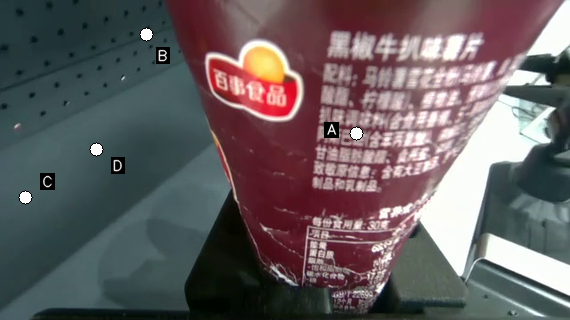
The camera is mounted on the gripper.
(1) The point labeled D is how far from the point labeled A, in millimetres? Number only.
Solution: 349
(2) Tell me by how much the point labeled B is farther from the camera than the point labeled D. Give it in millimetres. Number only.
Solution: 62
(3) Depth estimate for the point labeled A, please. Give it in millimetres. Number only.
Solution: 40
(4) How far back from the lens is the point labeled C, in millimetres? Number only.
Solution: 265
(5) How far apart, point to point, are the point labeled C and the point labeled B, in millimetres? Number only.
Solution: 235
